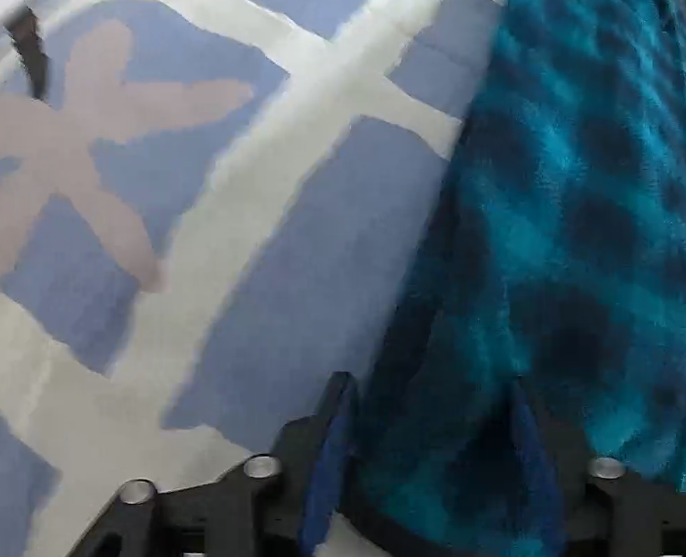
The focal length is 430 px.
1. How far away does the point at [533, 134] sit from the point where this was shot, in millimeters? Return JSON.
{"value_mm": 161}
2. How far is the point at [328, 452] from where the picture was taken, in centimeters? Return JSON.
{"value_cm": 8.9}
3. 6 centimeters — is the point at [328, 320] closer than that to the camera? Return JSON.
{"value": false}
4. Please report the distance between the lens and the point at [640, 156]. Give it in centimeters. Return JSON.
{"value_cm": 16.7}
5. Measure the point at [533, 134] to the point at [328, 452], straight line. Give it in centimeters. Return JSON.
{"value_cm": 14.8}
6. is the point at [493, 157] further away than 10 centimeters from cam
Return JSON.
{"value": true}
